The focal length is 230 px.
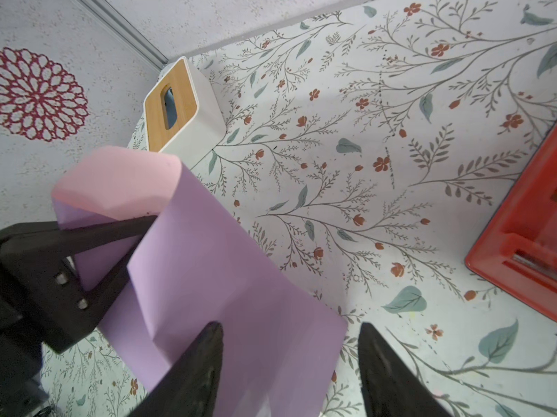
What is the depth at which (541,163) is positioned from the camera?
134 mm

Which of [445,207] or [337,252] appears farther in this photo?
[337,252]

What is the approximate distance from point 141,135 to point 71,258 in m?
0.52

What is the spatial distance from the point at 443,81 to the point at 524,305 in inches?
7.90

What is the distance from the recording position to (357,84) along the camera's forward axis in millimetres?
286

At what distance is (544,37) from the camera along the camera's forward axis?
194mm

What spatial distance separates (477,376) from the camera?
0.16 metres

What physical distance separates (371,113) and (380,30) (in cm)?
11.5

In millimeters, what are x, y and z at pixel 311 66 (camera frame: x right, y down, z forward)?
(49, -196, 339)

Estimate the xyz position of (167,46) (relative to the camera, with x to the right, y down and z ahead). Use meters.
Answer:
(-0.294, -0.404, 0.630)

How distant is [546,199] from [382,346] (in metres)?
0.14

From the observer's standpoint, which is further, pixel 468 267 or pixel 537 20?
pixel 537 20

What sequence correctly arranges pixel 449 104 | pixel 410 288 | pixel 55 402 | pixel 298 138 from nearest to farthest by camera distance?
1. pixel 410 288
2. pixel 449 104
3. pixel 298 138
4. pixel 55 402

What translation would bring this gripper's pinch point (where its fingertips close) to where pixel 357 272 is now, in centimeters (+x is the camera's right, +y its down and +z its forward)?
(7.2, 0.9, 12.8)

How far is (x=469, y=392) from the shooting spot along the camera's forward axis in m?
0.16

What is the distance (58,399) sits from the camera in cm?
43.5

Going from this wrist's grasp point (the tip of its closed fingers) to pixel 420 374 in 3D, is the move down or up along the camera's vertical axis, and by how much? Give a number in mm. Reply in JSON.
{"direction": "down", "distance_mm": 71}

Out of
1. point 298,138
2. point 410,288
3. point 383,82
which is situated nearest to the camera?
point 410,288

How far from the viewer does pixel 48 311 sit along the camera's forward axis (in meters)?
0.12

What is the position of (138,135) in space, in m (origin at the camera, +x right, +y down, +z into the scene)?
(-0.341, -0.167, 0.585)

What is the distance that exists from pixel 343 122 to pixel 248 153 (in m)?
0.15

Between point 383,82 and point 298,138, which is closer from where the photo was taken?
point 383,82

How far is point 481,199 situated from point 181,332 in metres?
0.23

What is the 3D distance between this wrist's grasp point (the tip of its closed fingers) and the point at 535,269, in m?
0.13

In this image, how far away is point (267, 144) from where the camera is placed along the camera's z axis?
34.0cm

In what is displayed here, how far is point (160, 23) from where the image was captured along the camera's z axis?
0.56 metres

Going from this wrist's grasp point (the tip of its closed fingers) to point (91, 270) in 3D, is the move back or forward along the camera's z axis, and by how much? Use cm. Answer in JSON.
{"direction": "forward", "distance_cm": 4.7}
